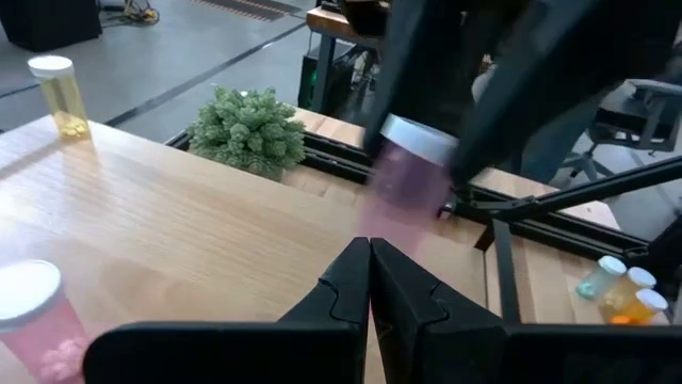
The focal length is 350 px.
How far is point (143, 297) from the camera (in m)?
0.187
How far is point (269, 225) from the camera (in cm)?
25.2
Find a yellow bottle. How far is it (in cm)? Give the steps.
Pixel: (50, 67)
Opposite edges: (47, 103), (78, 89)
Apparent size = √((78 − 47)² + (103 − 89)²) = 34 px
Physical size ≈ 2.5 cm
Depth = focal length × physical size / apparent size = 350 × 2.5 / 34 = 25.7 cm
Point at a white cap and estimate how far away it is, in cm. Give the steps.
Pixel: (424, 142)
Opposite edges: (384, 122), (450, 153)
Apparent size = √((450 − 384)² + (153 − 122)²) = 73 px
Physical size ≈ 2.4 cm
Depth = focal length × physical size / apparent size = 350 × 2.4 / 73 = 11.5 cm
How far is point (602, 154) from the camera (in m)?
2.449
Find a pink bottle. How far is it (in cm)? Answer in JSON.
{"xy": [410, 179], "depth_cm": 11.5}
